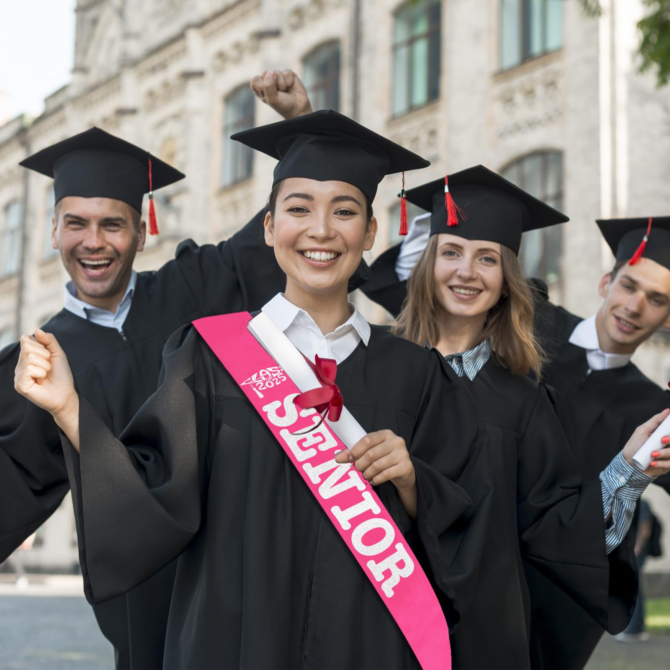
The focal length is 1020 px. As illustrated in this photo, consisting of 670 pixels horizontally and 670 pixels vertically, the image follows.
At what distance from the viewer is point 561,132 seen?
571 inches

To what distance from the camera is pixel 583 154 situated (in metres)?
14.1

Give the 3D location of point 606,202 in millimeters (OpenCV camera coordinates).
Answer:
(3643, -1775, 13766)

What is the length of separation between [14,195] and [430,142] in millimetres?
16071

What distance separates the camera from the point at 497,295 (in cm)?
396

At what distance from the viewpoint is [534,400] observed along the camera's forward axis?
3.85 m

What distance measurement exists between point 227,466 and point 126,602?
1.32 m

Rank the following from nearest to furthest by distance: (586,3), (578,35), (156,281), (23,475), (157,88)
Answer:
(23,475) < (156,281) < (586,3) < (578,35) < (157,88)

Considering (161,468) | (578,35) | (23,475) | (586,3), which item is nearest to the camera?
(161,468)

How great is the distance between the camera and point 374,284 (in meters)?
4.79

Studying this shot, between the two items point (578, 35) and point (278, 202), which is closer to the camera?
point (278, 202)

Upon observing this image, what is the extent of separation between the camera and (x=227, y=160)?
71.2 ft

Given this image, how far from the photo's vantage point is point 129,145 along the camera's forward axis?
4625 millimetres

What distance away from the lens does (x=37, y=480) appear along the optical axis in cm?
376

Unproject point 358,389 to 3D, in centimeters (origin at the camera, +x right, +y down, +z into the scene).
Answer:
(7, 16, 309)

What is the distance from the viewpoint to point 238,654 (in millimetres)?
2824

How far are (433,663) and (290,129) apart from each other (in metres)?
1.69

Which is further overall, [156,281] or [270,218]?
[156,281]

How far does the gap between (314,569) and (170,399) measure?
0.63 m

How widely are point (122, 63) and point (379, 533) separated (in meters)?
23.3

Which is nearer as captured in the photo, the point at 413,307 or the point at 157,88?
the point at 413,307

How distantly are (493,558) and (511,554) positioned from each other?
0.27 ft

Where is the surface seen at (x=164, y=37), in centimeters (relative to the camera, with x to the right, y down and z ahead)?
(-398, -696, 2397)
